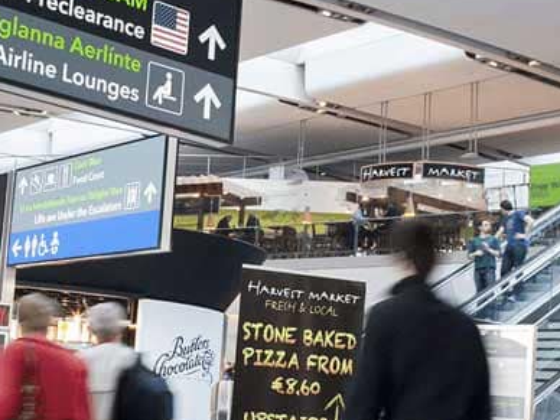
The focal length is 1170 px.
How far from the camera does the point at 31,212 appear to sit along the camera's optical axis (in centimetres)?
974

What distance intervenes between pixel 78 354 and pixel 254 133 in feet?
64.9

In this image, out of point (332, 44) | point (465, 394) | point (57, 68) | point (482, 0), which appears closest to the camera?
point (465, 394)

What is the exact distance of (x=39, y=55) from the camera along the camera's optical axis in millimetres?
4200

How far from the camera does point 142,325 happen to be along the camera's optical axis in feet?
53.1

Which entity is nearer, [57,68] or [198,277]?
[57,68]

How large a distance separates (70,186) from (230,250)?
897cm

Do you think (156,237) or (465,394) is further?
(156,237)

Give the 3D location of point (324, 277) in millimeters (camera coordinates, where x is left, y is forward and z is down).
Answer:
(-261, 7194, 416)

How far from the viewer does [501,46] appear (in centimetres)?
1765

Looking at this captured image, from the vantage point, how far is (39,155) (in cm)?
2546

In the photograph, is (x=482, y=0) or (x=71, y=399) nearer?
(x=71, y=399)

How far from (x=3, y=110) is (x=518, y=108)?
31.3ft

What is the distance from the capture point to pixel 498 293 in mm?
13922

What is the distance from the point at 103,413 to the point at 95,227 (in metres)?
3.81

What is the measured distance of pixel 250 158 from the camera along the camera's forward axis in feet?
90.2

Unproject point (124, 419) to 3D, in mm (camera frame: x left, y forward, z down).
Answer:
(664, 4945, 898)

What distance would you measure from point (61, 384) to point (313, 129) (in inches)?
778

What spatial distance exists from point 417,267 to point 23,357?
5.36ft

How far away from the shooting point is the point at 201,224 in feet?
65.7

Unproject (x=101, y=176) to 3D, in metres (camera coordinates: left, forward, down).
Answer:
(1.32, 8.62, -0.25)

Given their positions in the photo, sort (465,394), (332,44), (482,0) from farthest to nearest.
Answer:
(332,44)
(482,0)
(465,394)

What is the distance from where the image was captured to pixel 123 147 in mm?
8415
